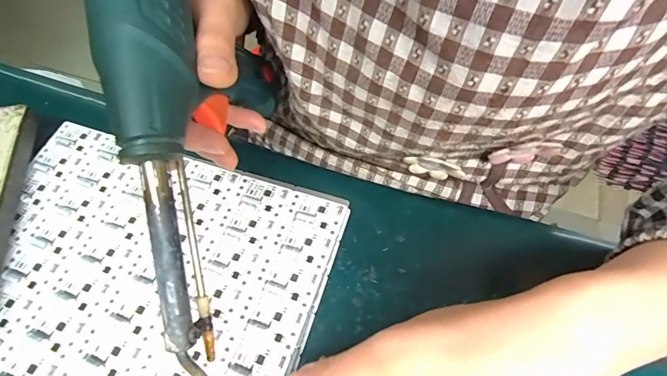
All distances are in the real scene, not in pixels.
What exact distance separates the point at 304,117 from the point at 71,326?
0.639ft

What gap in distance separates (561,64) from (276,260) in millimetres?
175

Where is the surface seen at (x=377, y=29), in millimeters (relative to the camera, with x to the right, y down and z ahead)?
(19, -71, 182)

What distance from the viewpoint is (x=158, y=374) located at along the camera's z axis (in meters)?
0.20

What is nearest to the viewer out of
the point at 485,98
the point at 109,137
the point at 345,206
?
the point at 485,98

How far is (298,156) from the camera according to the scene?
329mm

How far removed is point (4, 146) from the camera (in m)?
0.26

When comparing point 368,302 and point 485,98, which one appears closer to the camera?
point 485,98

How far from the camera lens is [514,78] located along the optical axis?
0.17m

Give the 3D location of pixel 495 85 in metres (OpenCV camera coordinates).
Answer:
(0.068, -0.043, 0.173)

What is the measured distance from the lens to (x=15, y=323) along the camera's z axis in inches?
8.41

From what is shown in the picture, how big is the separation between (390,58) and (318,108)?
6.2 cm

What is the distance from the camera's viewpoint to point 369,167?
0.31 m

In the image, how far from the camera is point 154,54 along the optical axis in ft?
0.51

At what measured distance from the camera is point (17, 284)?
0.739ft

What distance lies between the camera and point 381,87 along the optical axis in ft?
0.65

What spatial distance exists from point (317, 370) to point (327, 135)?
14.6 centimetres

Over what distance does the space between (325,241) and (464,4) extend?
0.15 meters

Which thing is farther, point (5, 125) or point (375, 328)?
point (5, 125)

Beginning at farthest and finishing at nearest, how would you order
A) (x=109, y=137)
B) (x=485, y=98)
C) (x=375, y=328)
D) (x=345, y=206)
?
1. (x=109, y=137)
2. (x=345, y=206)
3. (x=375, y=328)
4. (x=485, y=98)

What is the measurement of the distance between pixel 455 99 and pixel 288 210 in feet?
0.42

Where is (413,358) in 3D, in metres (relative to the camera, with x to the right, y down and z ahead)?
(0.028, 0.062, 0.139)

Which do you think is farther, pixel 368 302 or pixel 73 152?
pixel 73 152
